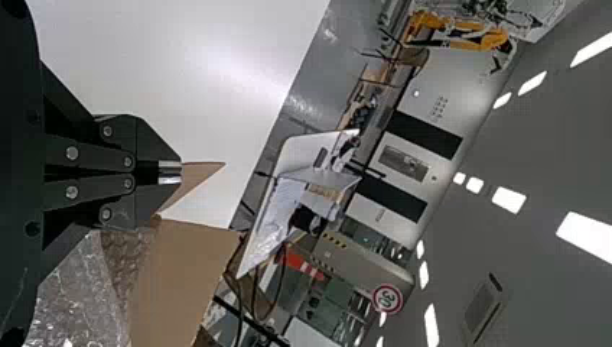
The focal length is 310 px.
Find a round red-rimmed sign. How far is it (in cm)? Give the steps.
Location: (387, 298)
Edges: (376, 289), (398, 310)
Size in the image = sqrt((398 - 376)^2 + (310 - 289)^2) = 30 px
Real size: about 43.6 cm
Distance = focal length * real size / size in the image = 310 * 43.6 / 30 = 450.5 cm
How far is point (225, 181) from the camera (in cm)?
55.0
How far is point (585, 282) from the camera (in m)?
2.43
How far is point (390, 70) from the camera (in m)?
5.36
